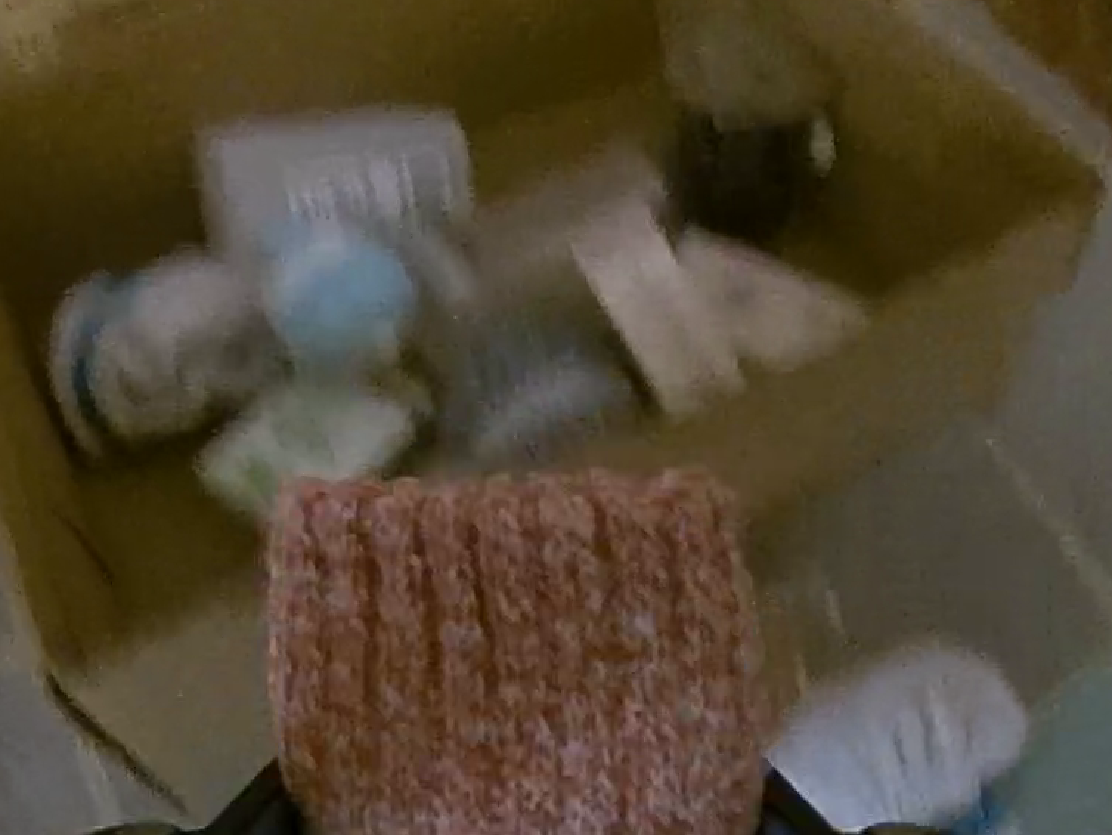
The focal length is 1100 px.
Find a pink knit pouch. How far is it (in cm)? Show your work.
Pixel: (517, 676)
Edges: (285, 778), (761, 778)
Apparent span = 761 − 285 = 476 px
Real span ≈ 5.3 cm
Depth = focal length × real span ÷ apparent span = 1100 × 5.3 ÷ 476 = 12.2 cm
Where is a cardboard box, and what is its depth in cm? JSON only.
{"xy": [524, 15], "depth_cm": 38.9}
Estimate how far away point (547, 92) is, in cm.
42.5
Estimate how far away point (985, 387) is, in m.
0.33
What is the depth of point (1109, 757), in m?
0.29
